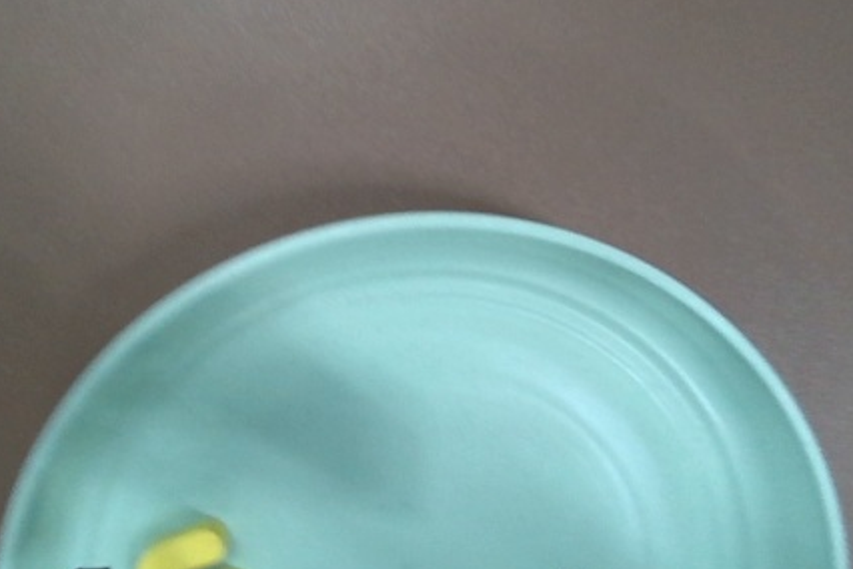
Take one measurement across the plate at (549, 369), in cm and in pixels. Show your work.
True size ≈ 18.6 cm
Edge pixels: (11, 501), (837, 501)
Size in pixels = 837 - 11 = 826 px
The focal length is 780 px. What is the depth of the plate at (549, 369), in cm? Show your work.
Distance from the camera = focal length · true size / size in pixels = 780 · 18.6 / 826 = 17.6 cm
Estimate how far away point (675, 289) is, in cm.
17.0
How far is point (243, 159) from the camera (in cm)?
18.7
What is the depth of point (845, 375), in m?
0.204
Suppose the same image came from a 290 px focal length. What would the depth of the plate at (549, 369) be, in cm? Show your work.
Distance from the camera = focal length · true size / size in pixels = 290 · 18.6 / 826 = 6.5 cm
